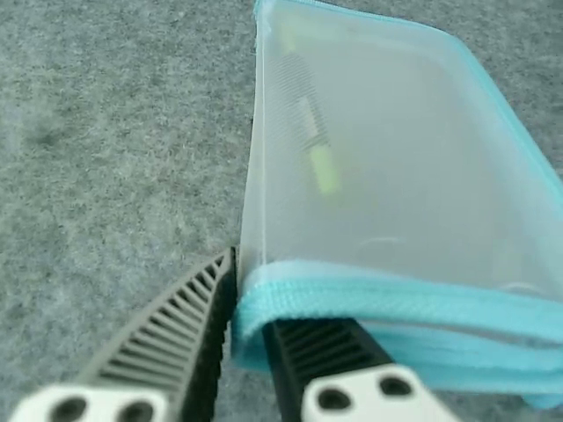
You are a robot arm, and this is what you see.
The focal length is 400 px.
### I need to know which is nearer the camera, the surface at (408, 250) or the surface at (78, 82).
surface at (408, 250)

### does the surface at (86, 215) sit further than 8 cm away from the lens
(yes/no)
yes

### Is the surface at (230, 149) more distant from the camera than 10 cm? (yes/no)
yes

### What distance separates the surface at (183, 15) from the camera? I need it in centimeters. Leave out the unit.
22.4

